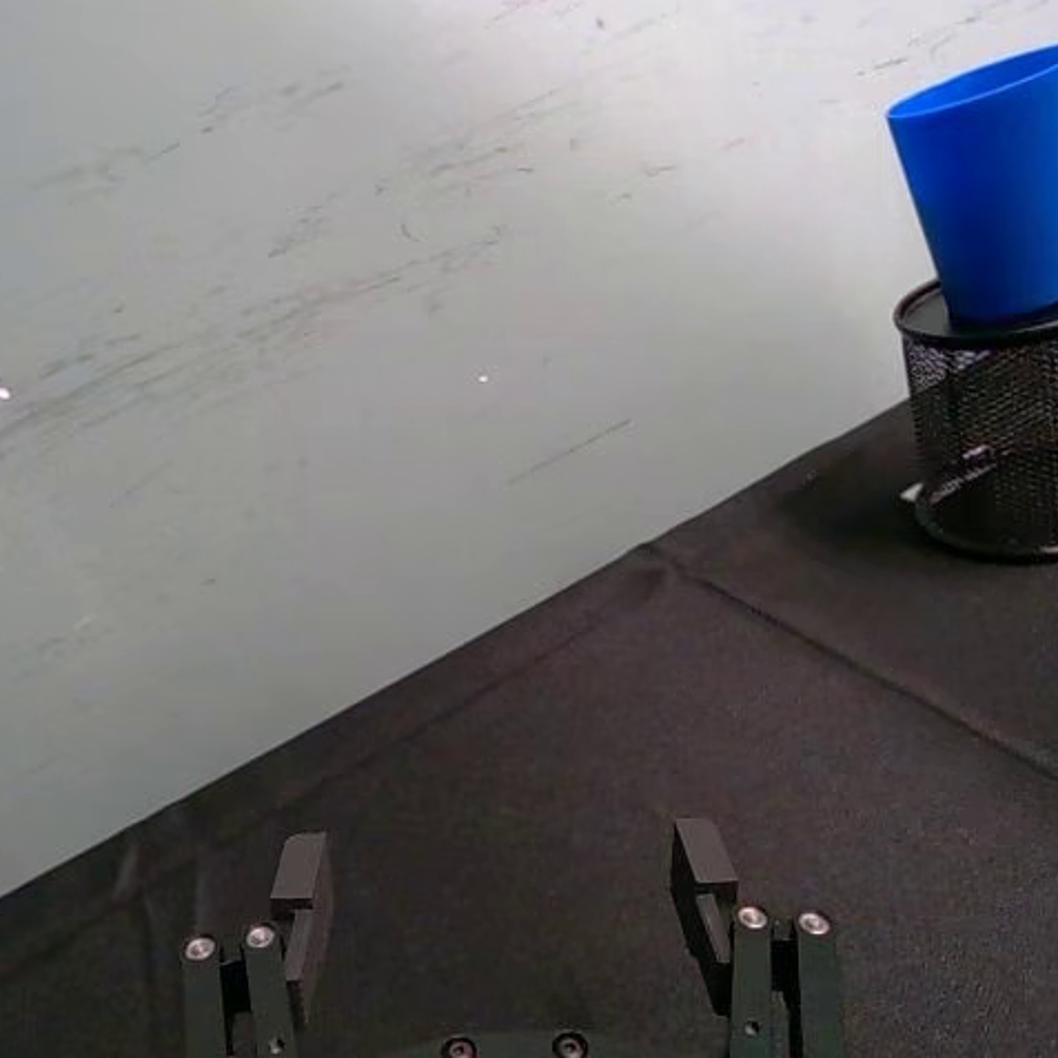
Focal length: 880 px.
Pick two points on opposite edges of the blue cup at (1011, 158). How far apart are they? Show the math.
True size ≈ 9.5 cm
Endpoints: (982, 66), (1057, 303)
Size in the image = √((1057 − 982)² + (303 − 66)²) = 249 px
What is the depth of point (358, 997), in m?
0.285
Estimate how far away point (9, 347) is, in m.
0.589
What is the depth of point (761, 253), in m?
0.739
